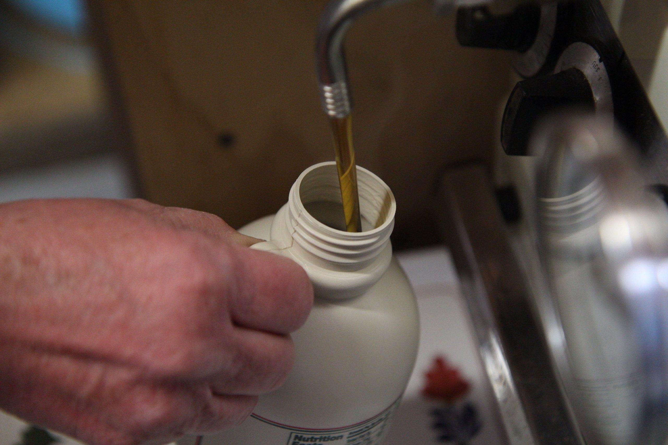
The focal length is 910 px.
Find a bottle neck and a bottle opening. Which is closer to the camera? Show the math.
Bottle neck: pixel (327, 237), depth ≈ 33.8 cm
Bottle opening: pixel (332, 201), depth ≈ 38.0 cm
Compare the depths: 33.8 < 38.0
Closer to the camera: bottle neck
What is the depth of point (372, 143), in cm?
53.8
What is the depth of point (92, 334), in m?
0.318
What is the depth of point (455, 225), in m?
0.526
